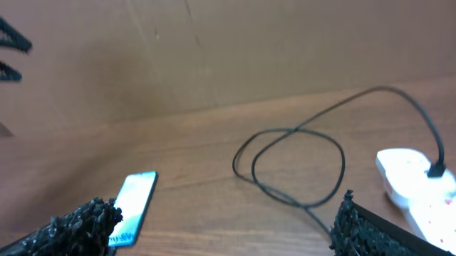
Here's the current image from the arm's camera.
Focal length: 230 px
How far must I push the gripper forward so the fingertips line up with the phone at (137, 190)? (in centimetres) 29.8 cm
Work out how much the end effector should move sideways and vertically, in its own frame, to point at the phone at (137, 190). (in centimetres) left: 18.2 cm, down: 24.1 cm
